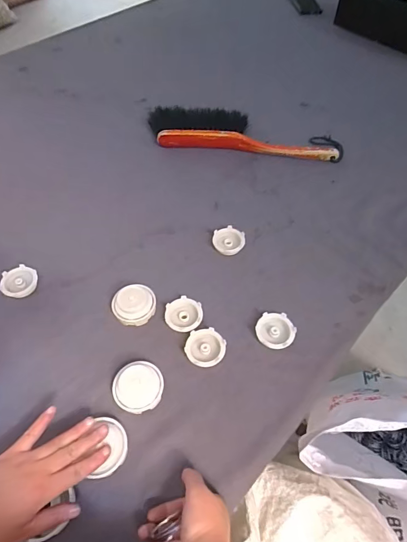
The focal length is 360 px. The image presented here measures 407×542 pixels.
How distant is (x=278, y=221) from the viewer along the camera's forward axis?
633 millimetres

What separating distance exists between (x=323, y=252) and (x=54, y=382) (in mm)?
448

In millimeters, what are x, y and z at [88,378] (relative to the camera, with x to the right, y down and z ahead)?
(-149, 140, 470)

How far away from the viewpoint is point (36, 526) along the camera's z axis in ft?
1.108

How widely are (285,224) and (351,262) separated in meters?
0.129

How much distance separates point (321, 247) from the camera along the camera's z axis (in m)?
0.601

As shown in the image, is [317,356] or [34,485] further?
[317,356]

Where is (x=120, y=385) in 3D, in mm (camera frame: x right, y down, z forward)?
(-102, 140, 443)

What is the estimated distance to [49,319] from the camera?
53.3 centimetres

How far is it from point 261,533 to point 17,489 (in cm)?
27.9

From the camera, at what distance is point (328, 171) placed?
713mm

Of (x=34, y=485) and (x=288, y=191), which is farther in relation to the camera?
(x=288, y=191)

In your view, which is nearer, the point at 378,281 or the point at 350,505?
the point at 350,505

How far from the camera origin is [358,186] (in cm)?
69.4

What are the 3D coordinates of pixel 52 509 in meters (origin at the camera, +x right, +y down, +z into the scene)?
(-0.146, 0.232, 0.352)

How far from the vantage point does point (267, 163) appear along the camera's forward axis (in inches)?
28.14

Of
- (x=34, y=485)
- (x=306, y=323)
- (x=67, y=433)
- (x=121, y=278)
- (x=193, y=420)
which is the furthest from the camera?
(x=121, y=278)

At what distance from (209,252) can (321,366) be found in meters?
0.249

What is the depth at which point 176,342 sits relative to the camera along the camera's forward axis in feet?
1.611

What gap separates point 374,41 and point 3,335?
151.9 centimetres

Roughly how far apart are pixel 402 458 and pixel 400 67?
3.778 ft

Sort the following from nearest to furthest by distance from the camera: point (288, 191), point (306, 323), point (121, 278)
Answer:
point (306, 323), point (121, 278), point (288, 191)

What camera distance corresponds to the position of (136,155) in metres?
0.781
